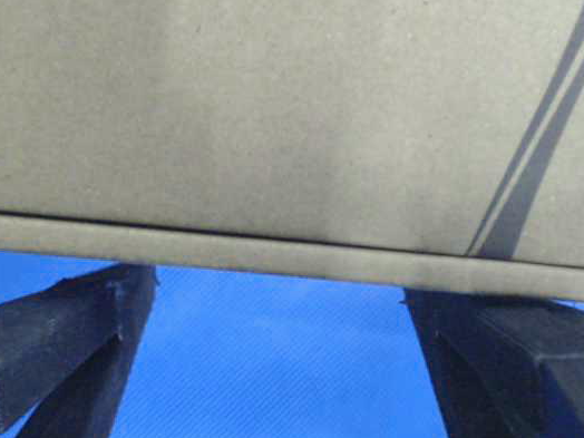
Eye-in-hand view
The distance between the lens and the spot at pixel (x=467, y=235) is 11 centimeters.
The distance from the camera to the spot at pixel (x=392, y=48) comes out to 10 centimeters.
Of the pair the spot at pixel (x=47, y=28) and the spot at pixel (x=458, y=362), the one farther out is the spot at pixel (x=458, y=362).
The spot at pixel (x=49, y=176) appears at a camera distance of 10 centimeters.
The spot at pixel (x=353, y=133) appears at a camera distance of 10 centimeters.
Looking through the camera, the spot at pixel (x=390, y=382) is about 21 centimeters away.
